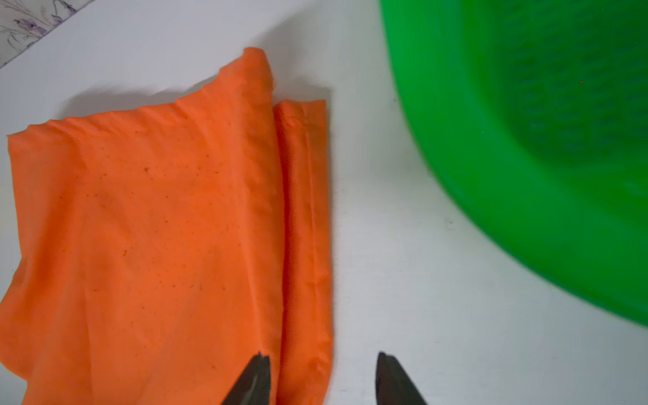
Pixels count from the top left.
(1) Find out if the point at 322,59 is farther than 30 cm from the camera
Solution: No.
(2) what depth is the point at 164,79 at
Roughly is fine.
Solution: Seen from the camera, the point at 164,79 lies at a depth of 23 cm.
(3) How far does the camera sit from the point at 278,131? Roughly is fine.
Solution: From the lens, the point at 278,131 is about 18 cm away.
